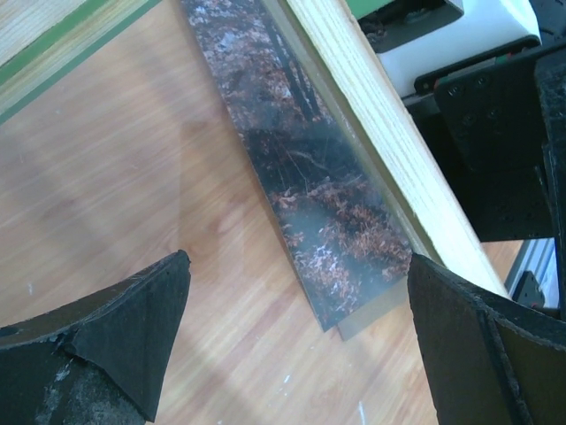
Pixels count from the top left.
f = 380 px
[INFO] the point at (378,210)–the point at (517,147) distance (millimetres): 265
[INFO] distant one of the point at (511,88), the point at (39,193): point at (39,193)
[INFO] d(the point at (7,210), the point at (136,270)) (millimetres): 91
[INFO] 3D distance between the point at (511,88) and the point at (228,345) (millimetres): 277
[INFO] measured depth of the point at (228,345) (millimetres): 324
[INFO] sensor-to-point at (517,147) distance (millimetres): 155
[INFO] range to the point at (136,270) (millimetres): 294
